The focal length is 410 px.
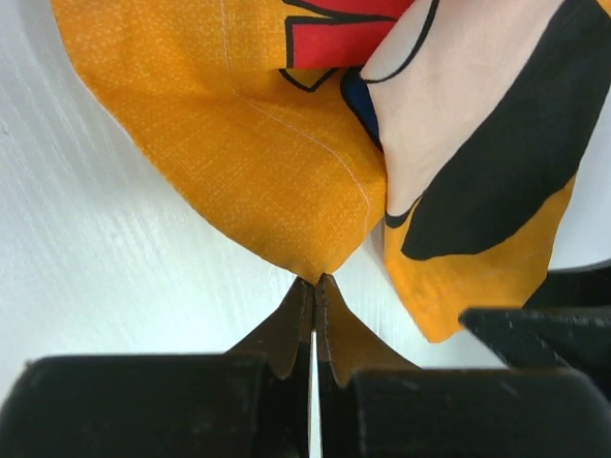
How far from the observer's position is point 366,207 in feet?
0.510

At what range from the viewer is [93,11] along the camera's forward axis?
4.67 inches

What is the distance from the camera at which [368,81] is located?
0.496 feet

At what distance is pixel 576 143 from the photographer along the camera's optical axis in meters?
0.254

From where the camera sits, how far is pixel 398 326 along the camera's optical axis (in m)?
0.283

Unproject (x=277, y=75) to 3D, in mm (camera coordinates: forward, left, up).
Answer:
(158, 11, 60)

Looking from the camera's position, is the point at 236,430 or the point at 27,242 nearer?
the point at 236,430

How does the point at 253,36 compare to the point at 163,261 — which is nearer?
the point at 253,36

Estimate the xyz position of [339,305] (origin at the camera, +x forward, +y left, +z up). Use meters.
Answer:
(0.110, -0.009, -0.021)

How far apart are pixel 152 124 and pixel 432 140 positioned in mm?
104

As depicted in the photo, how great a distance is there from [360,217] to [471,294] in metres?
0.172

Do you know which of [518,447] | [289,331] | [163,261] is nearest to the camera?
[518,447]

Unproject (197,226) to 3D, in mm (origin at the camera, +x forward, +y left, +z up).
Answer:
(177, 47, 1)

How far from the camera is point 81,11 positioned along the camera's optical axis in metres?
0.118

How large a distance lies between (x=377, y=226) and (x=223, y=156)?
0.112m

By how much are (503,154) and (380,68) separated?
0.422 feet

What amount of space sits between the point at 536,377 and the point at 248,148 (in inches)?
4.96

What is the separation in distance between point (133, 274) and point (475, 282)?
0.222 metres

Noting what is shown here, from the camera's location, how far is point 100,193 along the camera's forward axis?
0.501 feet

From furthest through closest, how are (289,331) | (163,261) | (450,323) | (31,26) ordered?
(450,323) → (163,261) → (31,26) → (289,331)

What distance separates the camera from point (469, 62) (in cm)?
14.4

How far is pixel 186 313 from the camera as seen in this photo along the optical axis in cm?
19.7

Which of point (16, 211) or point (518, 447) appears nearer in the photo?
point (518, 447)
